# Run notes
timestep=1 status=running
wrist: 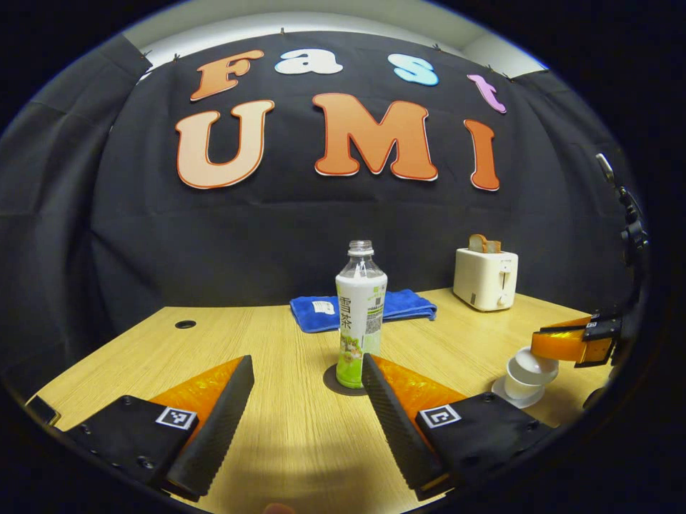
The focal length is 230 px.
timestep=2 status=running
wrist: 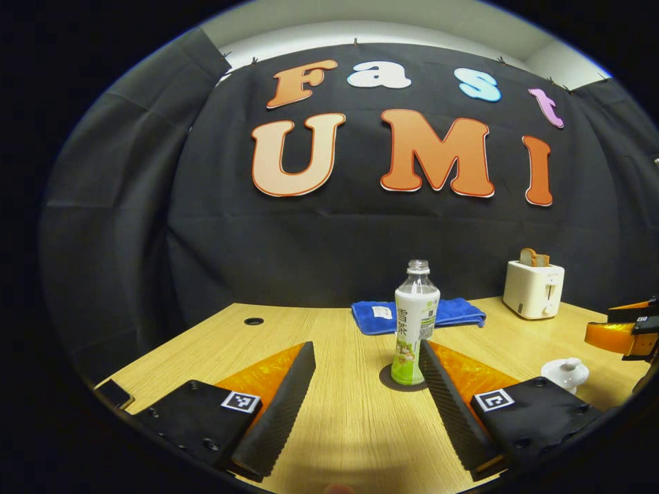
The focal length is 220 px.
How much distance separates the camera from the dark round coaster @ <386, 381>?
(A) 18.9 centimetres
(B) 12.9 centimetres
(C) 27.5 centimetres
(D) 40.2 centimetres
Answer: C
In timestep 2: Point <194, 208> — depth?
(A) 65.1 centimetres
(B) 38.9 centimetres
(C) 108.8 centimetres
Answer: A
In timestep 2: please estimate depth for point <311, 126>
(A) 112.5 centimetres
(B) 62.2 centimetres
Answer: B
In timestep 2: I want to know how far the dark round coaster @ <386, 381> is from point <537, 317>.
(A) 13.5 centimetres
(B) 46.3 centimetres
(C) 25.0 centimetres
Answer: B
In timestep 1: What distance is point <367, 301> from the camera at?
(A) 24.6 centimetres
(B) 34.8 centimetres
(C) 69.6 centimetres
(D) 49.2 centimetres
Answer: A
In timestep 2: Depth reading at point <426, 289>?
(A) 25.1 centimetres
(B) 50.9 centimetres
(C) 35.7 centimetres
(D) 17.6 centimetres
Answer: A
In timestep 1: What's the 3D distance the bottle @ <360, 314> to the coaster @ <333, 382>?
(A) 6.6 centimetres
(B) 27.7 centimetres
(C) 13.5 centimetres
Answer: C
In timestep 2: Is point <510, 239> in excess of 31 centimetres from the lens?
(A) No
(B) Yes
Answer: B
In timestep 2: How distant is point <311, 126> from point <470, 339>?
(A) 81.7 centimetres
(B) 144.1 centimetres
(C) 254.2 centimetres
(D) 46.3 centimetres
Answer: A
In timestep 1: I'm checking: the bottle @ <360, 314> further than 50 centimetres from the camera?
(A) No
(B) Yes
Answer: A
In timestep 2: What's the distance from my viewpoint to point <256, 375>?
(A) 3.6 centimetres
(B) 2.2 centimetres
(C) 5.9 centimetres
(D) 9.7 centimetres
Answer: D
